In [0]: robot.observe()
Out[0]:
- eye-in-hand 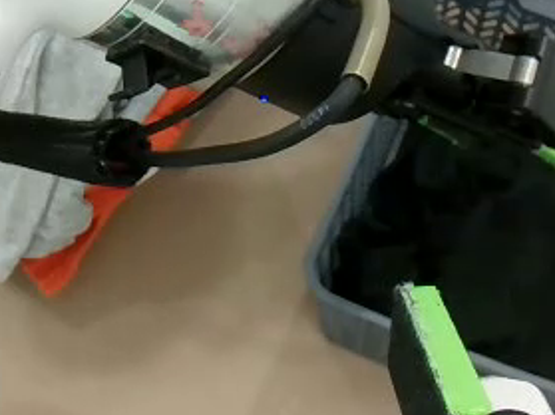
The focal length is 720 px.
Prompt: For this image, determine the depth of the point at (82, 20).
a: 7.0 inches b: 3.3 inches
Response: a: 7.0 inches

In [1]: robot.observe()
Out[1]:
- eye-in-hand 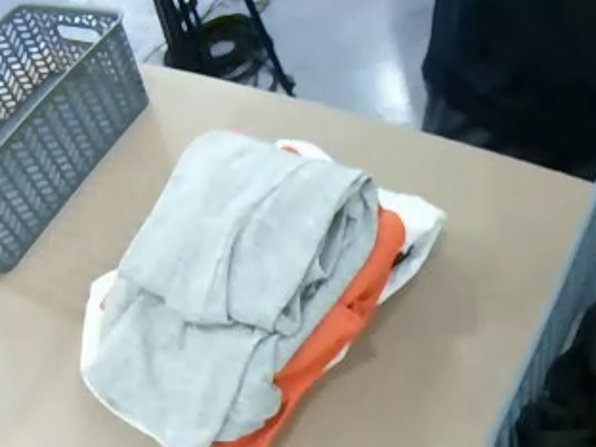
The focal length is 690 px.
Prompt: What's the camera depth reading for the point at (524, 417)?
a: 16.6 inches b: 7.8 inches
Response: a: 16.6 inches

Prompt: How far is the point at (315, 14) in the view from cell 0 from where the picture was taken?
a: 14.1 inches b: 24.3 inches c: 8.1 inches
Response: c: 8.1 inches

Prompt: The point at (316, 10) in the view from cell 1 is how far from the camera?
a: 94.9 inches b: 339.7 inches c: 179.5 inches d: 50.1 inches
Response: a: 94.9 inches

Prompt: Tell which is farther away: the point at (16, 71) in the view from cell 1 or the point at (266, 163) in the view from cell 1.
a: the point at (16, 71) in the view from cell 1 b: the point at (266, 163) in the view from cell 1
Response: a: the point at (16, 71) in the view from cell 1

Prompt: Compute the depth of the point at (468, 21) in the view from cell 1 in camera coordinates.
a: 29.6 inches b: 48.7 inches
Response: a: 29.6 inches

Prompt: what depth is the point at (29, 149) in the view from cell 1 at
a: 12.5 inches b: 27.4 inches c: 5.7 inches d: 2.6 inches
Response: b: 27.4 inches

